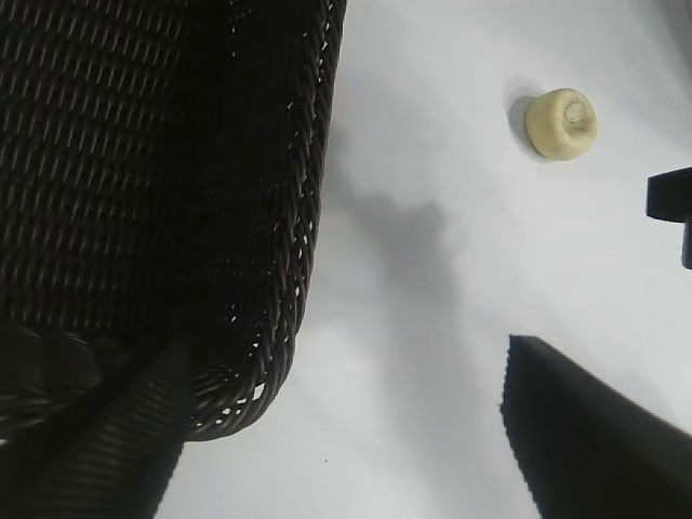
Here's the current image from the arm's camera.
1. What distance separates the surface at (214, 349) from the surface at (433, 125)? A rough figure will do.
~27 cm
2. Range to the surface at (661, 330)? A rough figure will do.
~56 cm
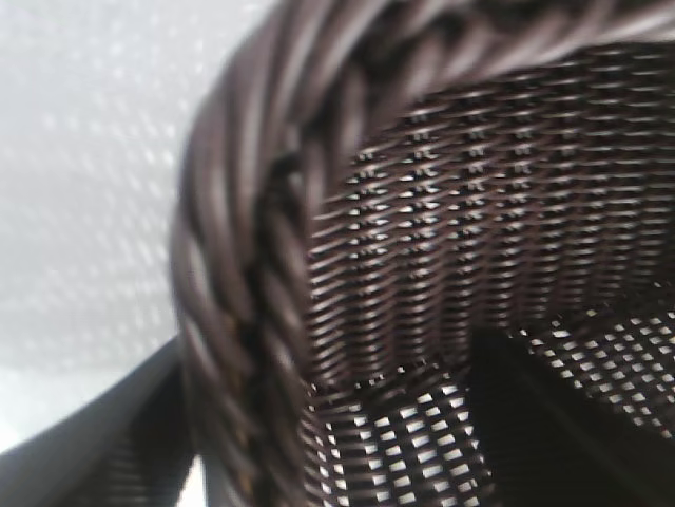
3. What distance separates the surface at (647, 270) from the surface at (93, 280)? A rough figure will do.
~22 cm
4. Range to the surface at (34, 348)? A rough figure will do.
~19 cm
